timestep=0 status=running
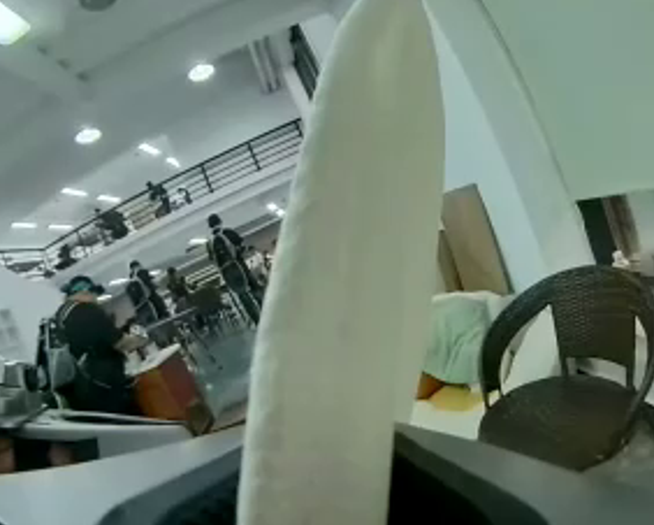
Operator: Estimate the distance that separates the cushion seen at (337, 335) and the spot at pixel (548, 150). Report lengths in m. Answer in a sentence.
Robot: In the real scene, the cushion seen at (337, 335) and the spot at pixel (548, 150) are separated by 1.58 m, point to point.
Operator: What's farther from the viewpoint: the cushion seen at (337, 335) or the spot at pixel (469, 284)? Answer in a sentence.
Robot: Between the cushion seen at (337, 335) and the spot at pixel (469, 284), the one lying at greater depth is the spot at pixel (469, 284).
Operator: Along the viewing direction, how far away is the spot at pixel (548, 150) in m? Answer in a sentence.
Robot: The photo places the spot at pixel (548, 150) at a depth of 1.27 m.
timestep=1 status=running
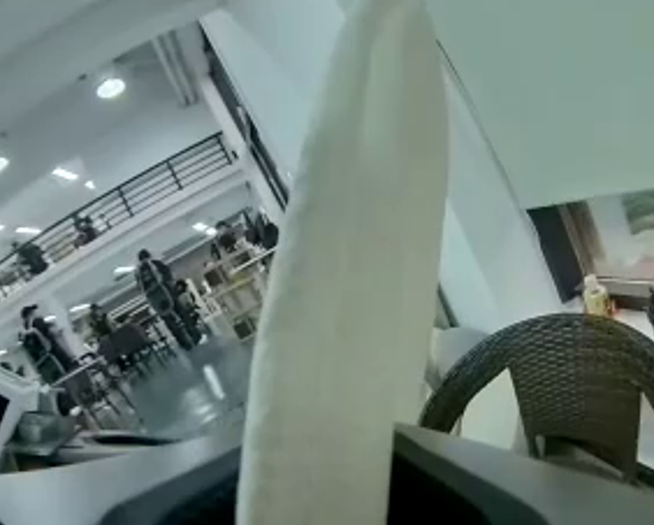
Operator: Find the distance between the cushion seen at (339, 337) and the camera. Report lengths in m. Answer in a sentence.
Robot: The cushion seen at (339, 337) lies at roughly 0.08 m from the camera.
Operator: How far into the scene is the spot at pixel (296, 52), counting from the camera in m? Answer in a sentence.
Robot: The spot at pixel (296, 52) appears at a camera distance of 1.46 m.
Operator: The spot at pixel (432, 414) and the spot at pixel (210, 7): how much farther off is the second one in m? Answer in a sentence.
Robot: The additional distance from the camera to the spot at pixel (210, 7), beyond the spot at pixel (432, 414), is 1.25 m.
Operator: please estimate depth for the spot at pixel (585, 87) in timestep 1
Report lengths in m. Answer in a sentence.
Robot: From where the picture was taken, the spot at pixel (585, 87) in timestep 1 is about 0.61 m away.
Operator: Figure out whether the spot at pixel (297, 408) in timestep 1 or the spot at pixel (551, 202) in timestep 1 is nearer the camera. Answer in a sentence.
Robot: Between the spot at pixel (551, 202) in timestep 1 and the spot at pixel (297, 408) in timestep 1, the one closer to the camera is the spot at pixel (297, 408) in timestep 1.
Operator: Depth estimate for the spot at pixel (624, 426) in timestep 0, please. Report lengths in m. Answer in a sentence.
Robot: The range from the camera to the spot at pixel (624, 426) in timestep 0 is 0.60 m.
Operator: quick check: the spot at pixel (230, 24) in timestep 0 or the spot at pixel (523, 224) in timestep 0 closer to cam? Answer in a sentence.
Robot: Of the spot at pixel (230, 24) in timestep 0 and the spot at pixel (523, 224) in timestep 0, the one in front from the camera's view is the spot at pixel (523, 224) in timestep 0.
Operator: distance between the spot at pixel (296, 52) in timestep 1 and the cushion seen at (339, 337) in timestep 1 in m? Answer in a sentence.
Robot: The spot at pixel (296, 52) in timestep 1 and the cushion seen at (339, 337) in timestep 1 sit about 1.70 m from each other.
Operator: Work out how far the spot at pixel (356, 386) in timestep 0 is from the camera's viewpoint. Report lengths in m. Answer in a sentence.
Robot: The distance from the camera to the spot at pixel (356, 386) in timestep 0 is 0.08 m.
